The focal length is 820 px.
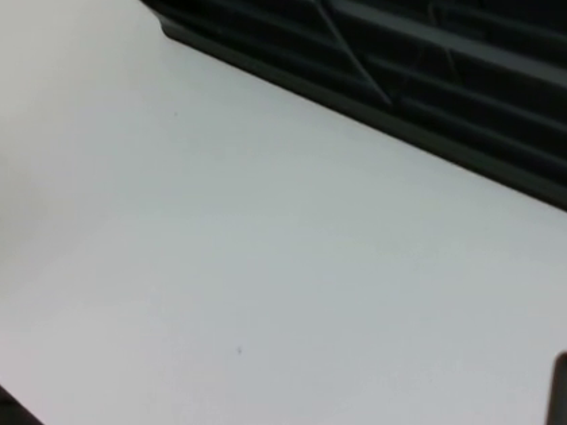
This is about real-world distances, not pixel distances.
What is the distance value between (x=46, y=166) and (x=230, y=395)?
19.3 cm

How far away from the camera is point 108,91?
19.49 inches

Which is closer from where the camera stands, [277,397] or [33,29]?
[277,397]

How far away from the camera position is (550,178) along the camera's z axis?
355mm

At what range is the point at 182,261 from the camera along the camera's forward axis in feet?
1.432

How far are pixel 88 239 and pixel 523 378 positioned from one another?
0.822ft

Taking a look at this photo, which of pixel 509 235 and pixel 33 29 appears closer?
pixel 509 235

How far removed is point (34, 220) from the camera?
490 millimetres

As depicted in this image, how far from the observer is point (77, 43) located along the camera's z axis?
51.9 cm

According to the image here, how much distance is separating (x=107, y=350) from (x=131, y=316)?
0.022 meters

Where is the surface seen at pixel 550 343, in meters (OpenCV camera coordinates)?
(0.112, 0.055, 0.346)

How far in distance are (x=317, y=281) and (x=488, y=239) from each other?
3.29 inches

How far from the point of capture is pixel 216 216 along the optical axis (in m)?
0.435

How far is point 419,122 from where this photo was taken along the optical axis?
15.27 inches

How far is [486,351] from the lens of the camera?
1.165 feet

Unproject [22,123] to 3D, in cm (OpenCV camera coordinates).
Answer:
(-16.5, -5.6, 52.0)
